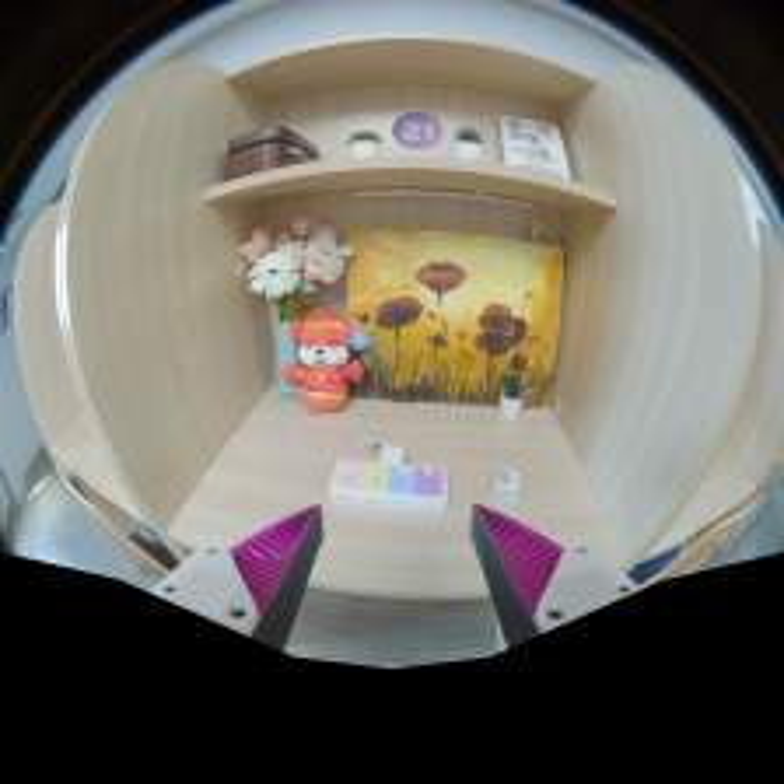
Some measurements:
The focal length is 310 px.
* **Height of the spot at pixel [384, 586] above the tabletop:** 0.0 in.
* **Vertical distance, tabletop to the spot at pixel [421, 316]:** 8.0 in.
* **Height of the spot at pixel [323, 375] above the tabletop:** 3.8 in.
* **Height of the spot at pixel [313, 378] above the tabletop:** 3.5 in.
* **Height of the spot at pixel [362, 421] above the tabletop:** 0.0 in.
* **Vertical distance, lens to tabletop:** 15.3 in.
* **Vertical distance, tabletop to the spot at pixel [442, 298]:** 9.7 in.
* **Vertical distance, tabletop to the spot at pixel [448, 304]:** 9.2 in.
